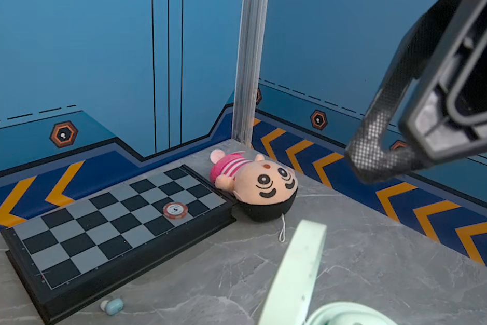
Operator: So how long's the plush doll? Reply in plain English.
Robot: Looks like 165 mm.
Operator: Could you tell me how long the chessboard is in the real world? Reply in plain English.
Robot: 313 mm end to end.
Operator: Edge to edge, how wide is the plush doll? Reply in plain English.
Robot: 97 mm wide.
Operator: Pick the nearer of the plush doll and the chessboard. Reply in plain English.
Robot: That would be the chessboard.
